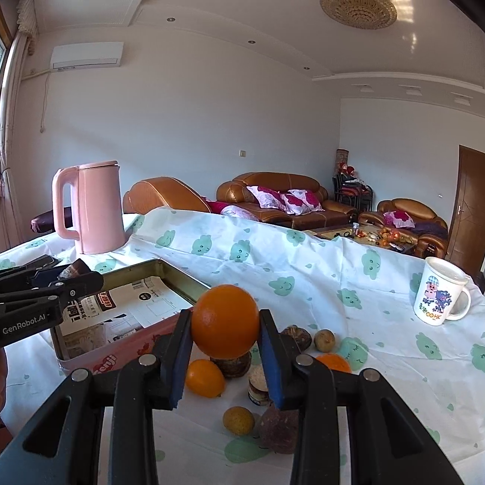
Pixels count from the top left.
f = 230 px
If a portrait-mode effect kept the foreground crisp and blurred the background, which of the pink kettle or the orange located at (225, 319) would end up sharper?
the orange
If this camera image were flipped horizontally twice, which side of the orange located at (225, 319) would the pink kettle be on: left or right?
left
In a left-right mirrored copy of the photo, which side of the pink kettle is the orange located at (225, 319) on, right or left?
left
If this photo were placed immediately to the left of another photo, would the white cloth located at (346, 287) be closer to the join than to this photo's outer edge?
yes
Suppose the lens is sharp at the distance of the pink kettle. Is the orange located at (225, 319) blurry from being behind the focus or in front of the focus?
in front of the focus
